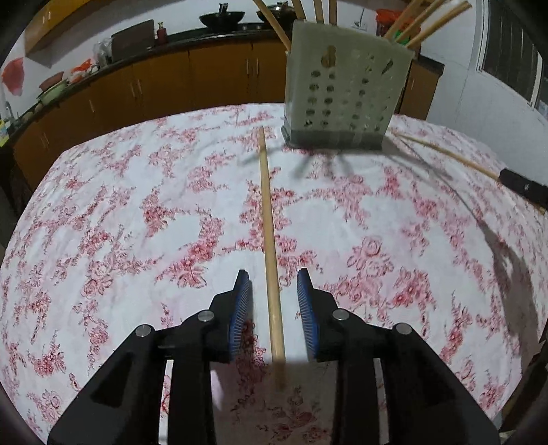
Q1. For this image, is the pale green perforated utensil holder near 346,92 less than 0.09 m away from the camera? Answer yes or no.
A1. No.

Q2. For this image, is the wooden chopstick near 269,222 less than 0.2 m away from the camera? Answer yes or no.
A2. Yes.

Q3. For this image, is the spot at 325,256 less than 0.3 m away from the camera? Answer yes or no.
A3. Yes.

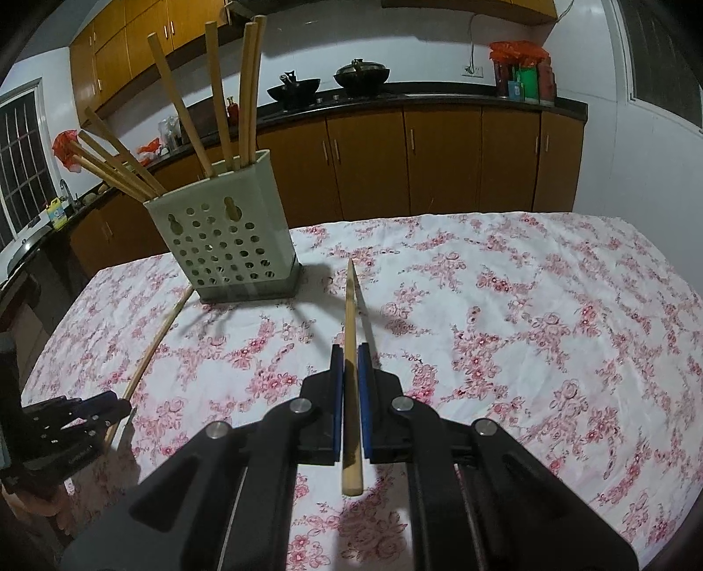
Q4. For this image, is the table near 548,316 less than 0.1 m away from the camera? Answer yes or no.
A4. No.

Q5. For this image, is the spot at 517,184 less than 0.6 m away from the camera? Answer yes or no.
A5. No.

Q6. For this image, is the spot at 466,298 less than 0.1 m away from the camera? Answer yes or no.
A6. No.

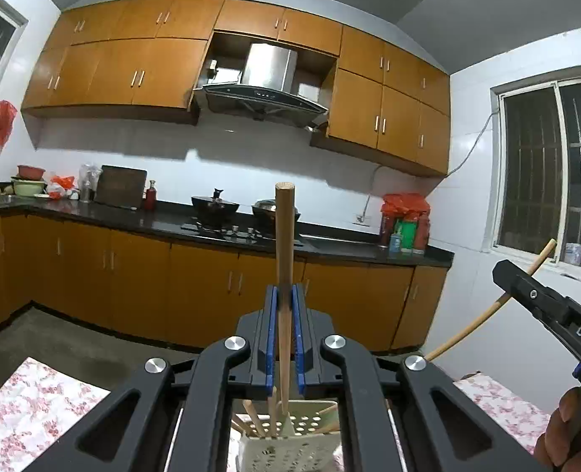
Q7. For this image, is the spot at 340,107 less than 3 m away from the camera? Answer yes or no.
A7. Yes.

Q8. For this image, is the spot at 142,84 less than 0.6 m away from the camera? Answer yes or no.
A8. No.

Q9. For this image, is the spot at 165,246 less than 0.77 m away from the camera? Answer yes or no.
A9. No.

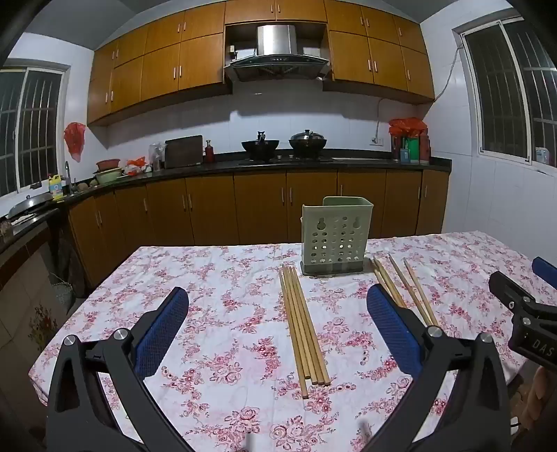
Q10. For this image, is the desk near 216,313 less than 0.25 m away from the camera? Answer yes or no.
A10. No.

Q11. For this image, is the green holder near 336,236 less than 0.53 m away from the camera? Answer yes or no.
A11. Yes.

Q12. For this image, is the spot at 361,130 less than 4.3 m away from the camera? Answer yes or no.
A12. Yes.

